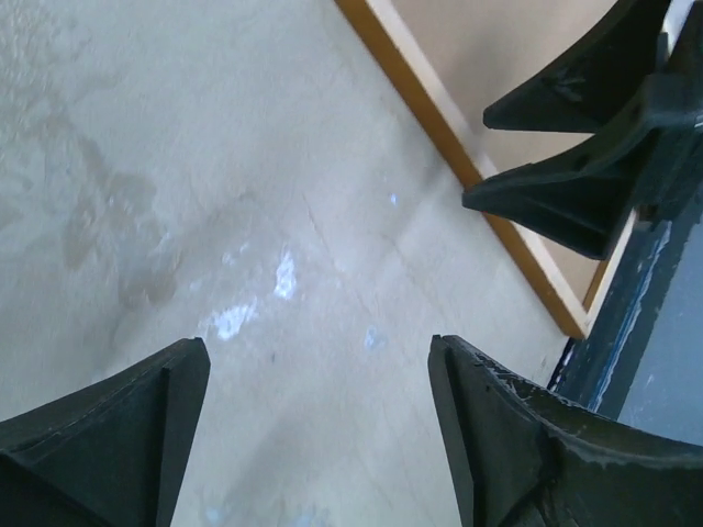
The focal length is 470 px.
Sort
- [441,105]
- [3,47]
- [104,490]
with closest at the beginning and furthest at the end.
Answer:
[104,490] < [3,47] < [441,105]

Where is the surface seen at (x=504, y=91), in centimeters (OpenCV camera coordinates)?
(11.3, -12.7, 34.9)

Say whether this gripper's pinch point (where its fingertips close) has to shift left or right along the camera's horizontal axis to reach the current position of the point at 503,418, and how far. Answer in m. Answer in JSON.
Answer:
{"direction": "right", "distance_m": 0.040}

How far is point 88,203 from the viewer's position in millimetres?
187

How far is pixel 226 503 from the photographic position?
22.3cm

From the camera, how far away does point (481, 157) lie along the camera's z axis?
311 mm

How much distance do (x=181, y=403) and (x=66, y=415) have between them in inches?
1.69

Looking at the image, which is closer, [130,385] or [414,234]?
[130,385]

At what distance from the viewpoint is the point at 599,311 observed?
1.430ft

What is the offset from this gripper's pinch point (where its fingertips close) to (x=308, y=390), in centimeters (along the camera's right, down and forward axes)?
(-1.3, 4.1, 10.3)

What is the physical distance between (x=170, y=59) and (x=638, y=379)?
506mm

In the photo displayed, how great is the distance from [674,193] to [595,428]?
0.167 metres

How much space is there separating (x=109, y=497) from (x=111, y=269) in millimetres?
125

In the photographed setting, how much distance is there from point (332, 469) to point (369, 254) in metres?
0.123

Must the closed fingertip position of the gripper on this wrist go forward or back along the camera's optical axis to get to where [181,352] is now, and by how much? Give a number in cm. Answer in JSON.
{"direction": "back", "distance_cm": 2.2}

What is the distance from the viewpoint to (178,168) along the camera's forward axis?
208 millimetres

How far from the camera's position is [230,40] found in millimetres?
221

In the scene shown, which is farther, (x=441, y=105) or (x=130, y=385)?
(x=441, y=105)

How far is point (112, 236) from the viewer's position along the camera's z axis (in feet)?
0.631

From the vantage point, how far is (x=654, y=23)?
0.689ft

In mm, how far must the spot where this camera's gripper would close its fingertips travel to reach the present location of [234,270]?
93

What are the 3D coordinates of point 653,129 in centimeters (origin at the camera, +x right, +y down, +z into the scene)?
(10.3, -4.6, 16.2)

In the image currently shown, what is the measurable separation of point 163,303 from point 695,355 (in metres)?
0.633

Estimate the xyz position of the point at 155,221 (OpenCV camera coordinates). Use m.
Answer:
(-0.085, -0.018, 0.203)

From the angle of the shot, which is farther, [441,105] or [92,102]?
[441,105]

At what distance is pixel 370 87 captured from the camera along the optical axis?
273 millimetres

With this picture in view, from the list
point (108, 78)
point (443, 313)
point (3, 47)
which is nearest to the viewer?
point (3, 47)
